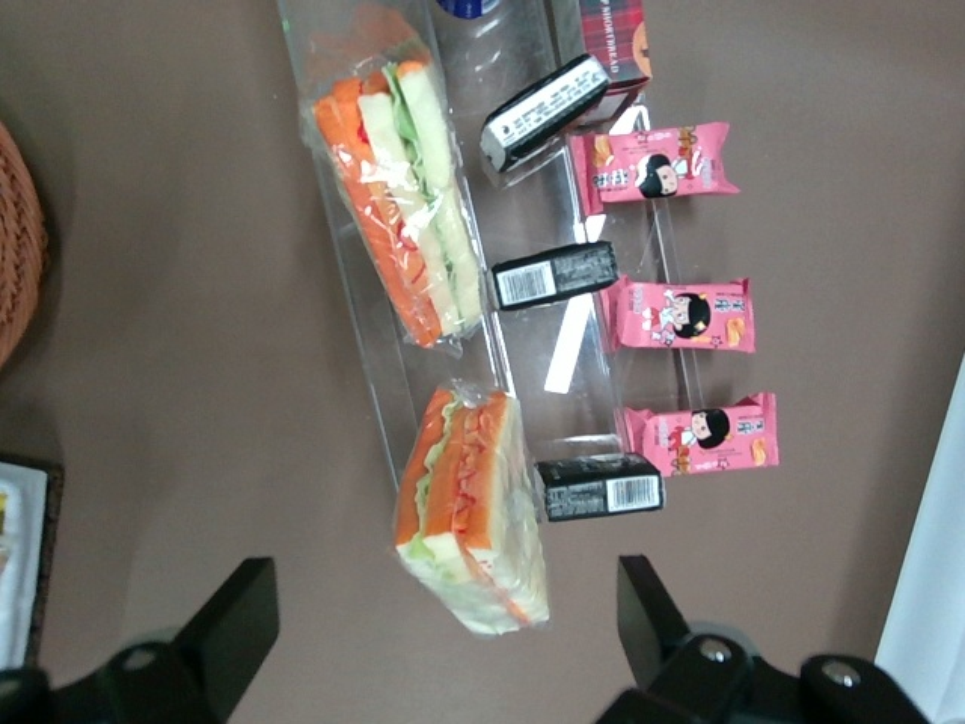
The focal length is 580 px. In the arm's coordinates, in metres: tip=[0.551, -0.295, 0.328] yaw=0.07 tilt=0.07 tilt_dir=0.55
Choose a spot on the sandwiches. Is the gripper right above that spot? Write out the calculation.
Sandwiches: pixel (469, 506)
Where the gripper would land: (455, 446)
Gap right in the image ≈ 0.006 m
Gap up in the image ≈ -0.016 m
Image right, in the arm's axes = (cos(yaw), sin(yaw)) = (cos(0.07), sin(0.07)) = (0.998, 0.070)
Image up, in the arm's axes = (-sin(yaw), cos(yaw)) = (-0.070, 0.998)
Move = gap right · image right + gap up · image up = 0.006 · (0.998, 0.070) + (-0.016) · (-0.070, 0.998) = (0.007, -0.016) m
New position = tip + move = (0.551, -0.295) + (0.007, -0.016) = (0.558, -0.311) m
Distance to move = √(0.007² + (-0.016)²) = 0.017 m
Lined up (within 0.02 m)? 0.017 < 0.02, so yes
